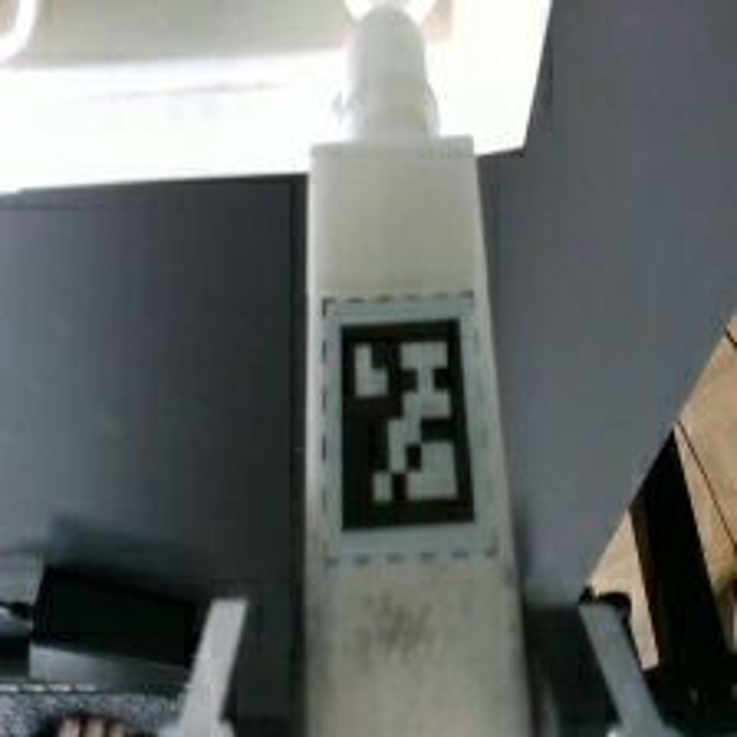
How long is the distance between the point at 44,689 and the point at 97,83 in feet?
1.326

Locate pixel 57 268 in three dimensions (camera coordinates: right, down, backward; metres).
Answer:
(-0.145, -0.024, -0.239)

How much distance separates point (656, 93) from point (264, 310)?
0.181 meters

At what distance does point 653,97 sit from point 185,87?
0.580 feet

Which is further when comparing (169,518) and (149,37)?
(169,518)

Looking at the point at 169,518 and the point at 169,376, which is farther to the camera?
the point at 169,518

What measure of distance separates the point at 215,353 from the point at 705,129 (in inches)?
9.27

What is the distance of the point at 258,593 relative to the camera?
0.429m

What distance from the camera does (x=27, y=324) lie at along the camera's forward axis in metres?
0.256

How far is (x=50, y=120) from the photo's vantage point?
16.4 cm

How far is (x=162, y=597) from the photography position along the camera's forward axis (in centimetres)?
42.1

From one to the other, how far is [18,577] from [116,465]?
139 millimetres

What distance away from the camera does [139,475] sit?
33.0 centimetres

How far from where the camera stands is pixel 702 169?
22.9 cm

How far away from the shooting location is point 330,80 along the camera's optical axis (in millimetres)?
164

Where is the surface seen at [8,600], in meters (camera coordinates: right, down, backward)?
(-0.289, 0.106, -0.410)

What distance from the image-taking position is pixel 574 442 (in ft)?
1.101

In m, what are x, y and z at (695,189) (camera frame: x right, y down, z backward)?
(0.144, -0.044, -0.234)

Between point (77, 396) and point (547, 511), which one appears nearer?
point (77, 396)

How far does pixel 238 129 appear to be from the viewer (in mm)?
169

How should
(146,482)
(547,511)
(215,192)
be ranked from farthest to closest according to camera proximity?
(547,511)
(146,482)
(215,192)

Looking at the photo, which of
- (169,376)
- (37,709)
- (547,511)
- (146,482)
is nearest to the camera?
(169,376)

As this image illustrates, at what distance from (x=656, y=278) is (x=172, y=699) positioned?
16.23 inches
